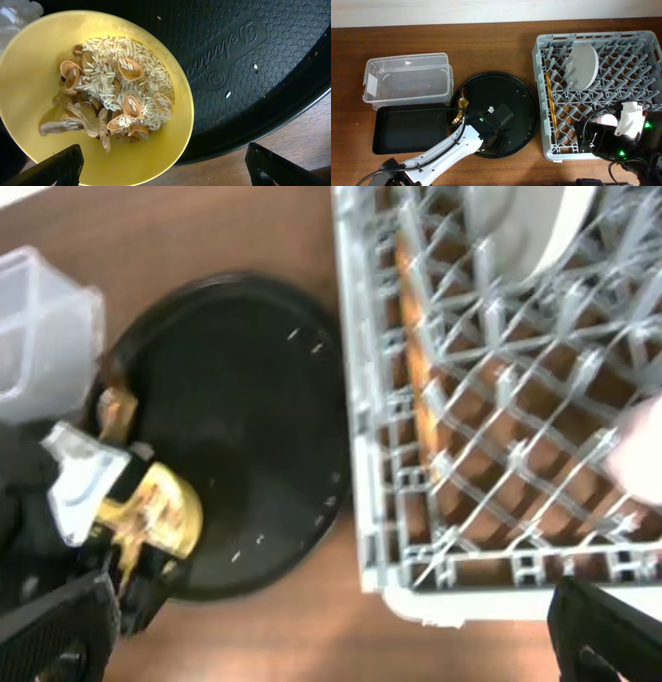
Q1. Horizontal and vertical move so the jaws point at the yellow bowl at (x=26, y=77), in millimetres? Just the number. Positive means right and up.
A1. (-90, 34)

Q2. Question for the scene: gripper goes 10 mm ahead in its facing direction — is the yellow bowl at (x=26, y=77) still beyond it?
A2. yes

